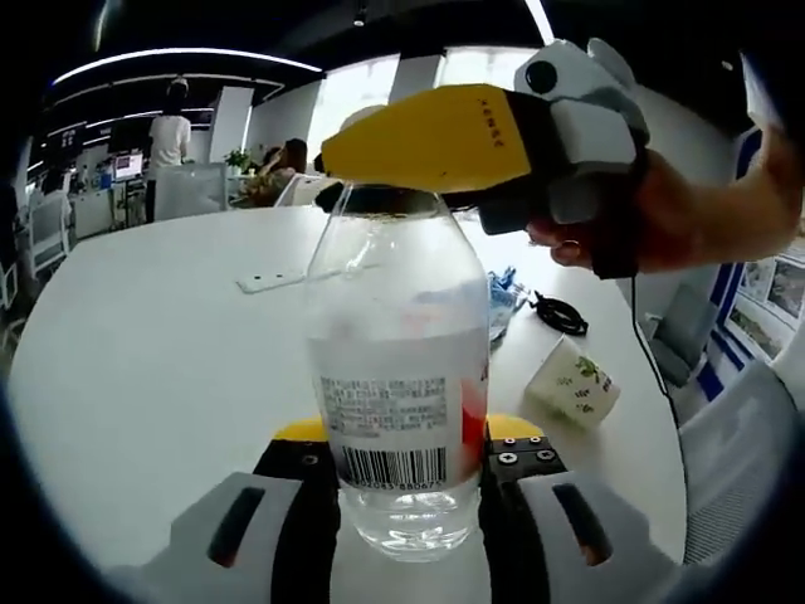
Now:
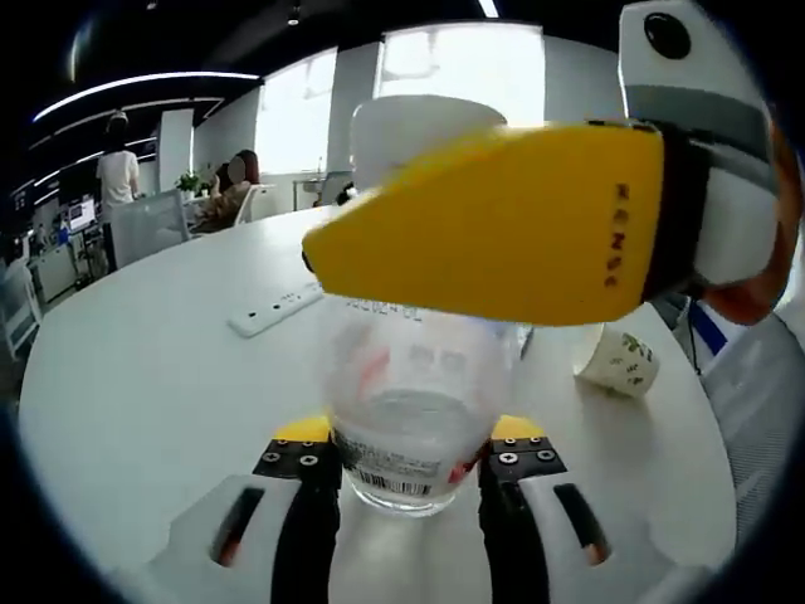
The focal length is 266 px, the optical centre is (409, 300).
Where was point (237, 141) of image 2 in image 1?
[291, 128]
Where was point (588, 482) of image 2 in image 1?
hidden
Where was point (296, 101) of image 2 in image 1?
[354, 100]
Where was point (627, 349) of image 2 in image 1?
[579, 372]
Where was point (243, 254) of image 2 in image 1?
[269, 232]
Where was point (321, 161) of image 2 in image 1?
hidden
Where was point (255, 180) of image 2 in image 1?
[301, 169]
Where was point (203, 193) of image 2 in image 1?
[250, 171]
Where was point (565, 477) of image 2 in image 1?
on the gripper
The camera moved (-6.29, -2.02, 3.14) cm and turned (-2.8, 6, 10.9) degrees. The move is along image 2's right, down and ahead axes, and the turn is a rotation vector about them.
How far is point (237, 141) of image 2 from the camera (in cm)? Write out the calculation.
Same point in image 1: (291, 128)
Lens distortion: too large to triangulate
Depth by eye ≈ 341.1 cm
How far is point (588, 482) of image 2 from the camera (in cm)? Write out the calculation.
Same point in image 1: hidden, so can't triangulate
Depth by eye ≈ 12.4 cm
